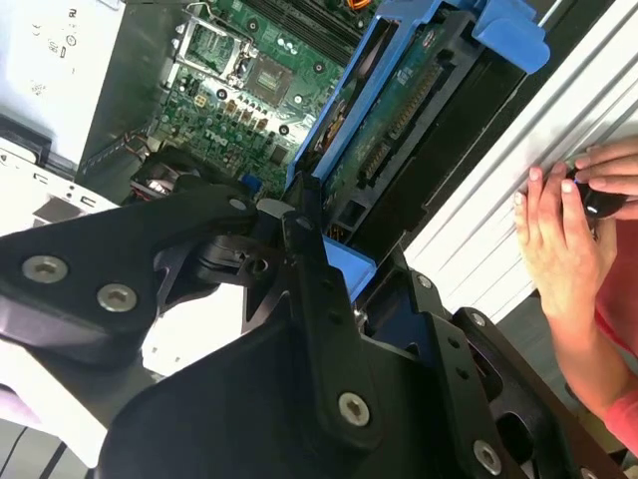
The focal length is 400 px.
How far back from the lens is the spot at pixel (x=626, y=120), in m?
Approximately 0.43 metres.
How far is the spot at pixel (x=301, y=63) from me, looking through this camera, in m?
Approximately 0.40 metres.
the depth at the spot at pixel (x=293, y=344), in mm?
Approximately 77 millimetres.
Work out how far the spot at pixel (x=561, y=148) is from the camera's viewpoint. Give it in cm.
Approximately 45 centimetres.
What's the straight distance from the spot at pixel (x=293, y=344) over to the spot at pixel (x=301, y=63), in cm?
Approximately 38 centimetres.
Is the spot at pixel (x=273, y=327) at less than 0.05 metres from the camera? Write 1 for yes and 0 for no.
0
